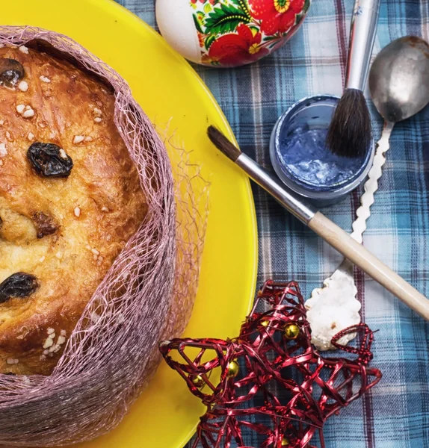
<question>I'd like to know the width of the metal brush ferrule at (276, 189).</question>
<answer>It's about 6 mm across.</answer>
<question>The metal brush ferrule at (276, 189), length end to end?</question>
<answer>Looks like 36 mm.</answer>
<question>Figure out whether the dark raisin at (49, 160) or the paintbrush bristles at (350, 125) is nearer the camera.</question>
<answer>The dark raisin is nearer the lens.</answer>
<question>Set the gripper width for the dark raisin at (49, 160): how wide is it?</question>
<answer>That'd be about 11 mm.</answer>
<question>Please tell me how long the paintbrush bristles at (350, 125) is.</question>
<answer>Probably 25 mm.</answer>
